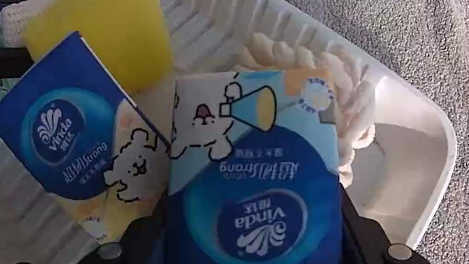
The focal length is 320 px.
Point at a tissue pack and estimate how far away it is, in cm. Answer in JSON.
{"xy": [253, 189], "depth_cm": 8.9}
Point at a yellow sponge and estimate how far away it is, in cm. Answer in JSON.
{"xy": [116, 13], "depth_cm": 13.0}
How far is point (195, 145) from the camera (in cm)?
9.5
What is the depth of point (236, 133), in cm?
9.5
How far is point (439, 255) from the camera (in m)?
0.14
